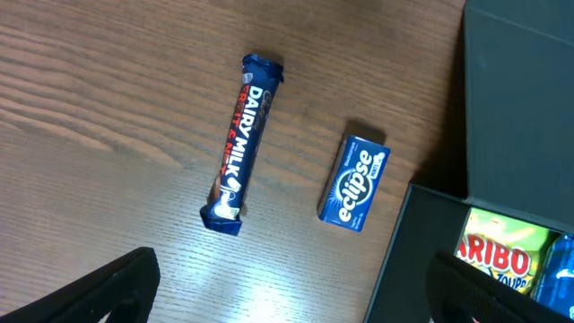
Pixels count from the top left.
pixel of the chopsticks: not visible
lens-to-pixel (207, 296) distance: 268 mm
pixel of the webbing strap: no webbing strap in view
pixel (228, 199) distance from viewpoint: 234 mm
the bar at (238, 143) → pixel (473, 227) length: 224 mm
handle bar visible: no
